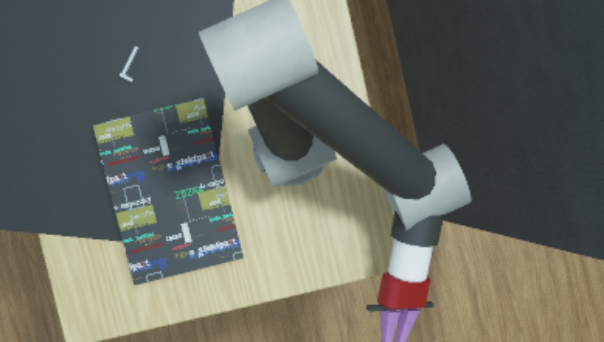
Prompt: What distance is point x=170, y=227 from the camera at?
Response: Approximately 1.197 m.

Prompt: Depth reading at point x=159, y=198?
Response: Approximately 1.197 m.

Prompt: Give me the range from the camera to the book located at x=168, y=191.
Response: Approximately 1.197 m.

